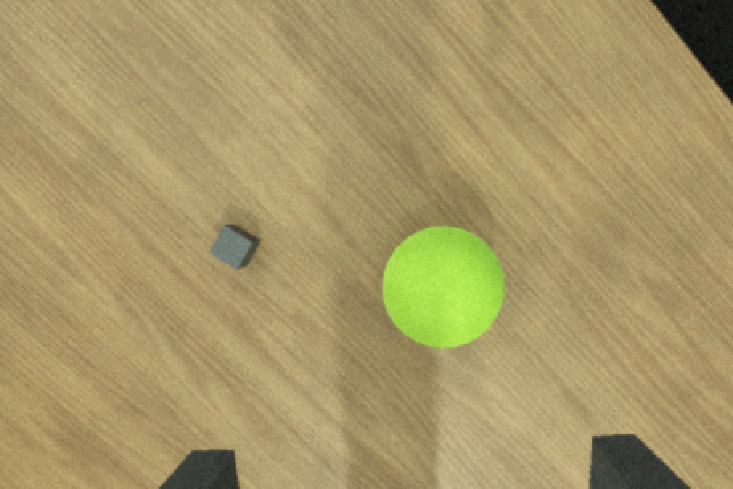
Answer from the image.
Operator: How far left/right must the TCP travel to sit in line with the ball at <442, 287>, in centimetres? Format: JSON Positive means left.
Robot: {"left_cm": -1.7}
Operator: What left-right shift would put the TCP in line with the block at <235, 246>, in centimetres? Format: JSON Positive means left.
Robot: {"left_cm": 9.9}
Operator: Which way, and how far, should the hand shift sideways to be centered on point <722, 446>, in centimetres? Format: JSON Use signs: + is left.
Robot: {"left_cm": -20.7}
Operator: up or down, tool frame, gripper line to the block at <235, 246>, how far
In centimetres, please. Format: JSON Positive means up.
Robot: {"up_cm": 3.3}
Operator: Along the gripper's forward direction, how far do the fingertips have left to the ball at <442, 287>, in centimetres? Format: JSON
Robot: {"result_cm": 13.0}
